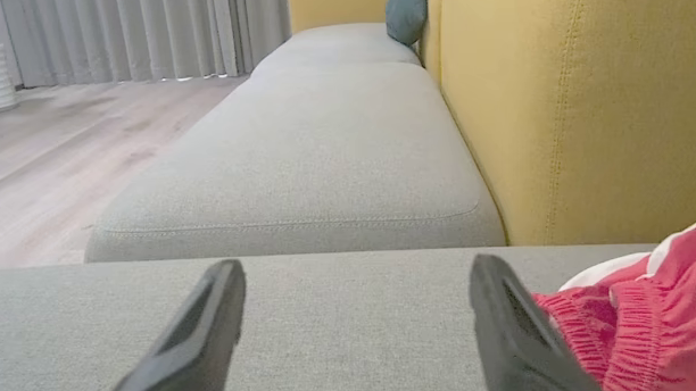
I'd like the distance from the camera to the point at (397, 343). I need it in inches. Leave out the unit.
14.8
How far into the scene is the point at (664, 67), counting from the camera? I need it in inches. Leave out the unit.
21.7
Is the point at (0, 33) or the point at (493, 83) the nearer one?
point at (493, 83)
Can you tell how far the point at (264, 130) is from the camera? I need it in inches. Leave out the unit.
38.9
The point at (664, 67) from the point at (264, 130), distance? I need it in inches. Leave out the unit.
24.9
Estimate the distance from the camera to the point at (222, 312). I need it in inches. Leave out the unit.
3.7
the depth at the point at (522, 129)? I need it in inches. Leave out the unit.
26.2
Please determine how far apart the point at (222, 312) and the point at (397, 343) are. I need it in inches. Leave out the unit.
11.7
